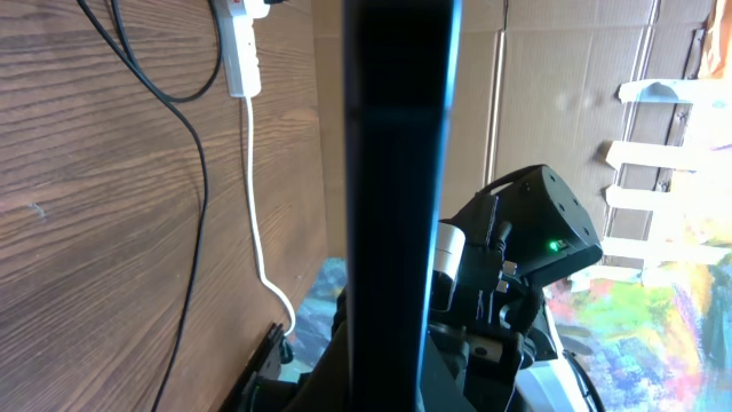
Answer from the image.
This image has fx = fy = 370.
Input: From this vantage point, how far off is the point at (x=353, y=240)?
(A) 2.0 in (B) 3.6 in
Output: (A)
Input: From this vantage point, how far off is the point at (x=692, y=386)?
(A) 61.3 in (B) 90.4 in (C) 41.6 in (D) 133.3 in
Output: (C)
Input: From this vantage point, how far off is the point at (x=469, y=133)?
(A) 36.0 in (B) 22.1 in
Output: (A)
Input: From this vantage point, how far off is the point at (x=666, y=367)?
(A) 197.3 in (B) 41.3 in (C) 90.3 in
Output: (B)
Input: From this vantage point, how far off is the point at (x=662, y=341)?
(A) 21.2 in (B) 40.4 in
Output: (B)
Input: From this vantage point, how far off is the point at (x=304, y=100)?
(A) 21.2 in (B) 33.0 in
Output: (B)
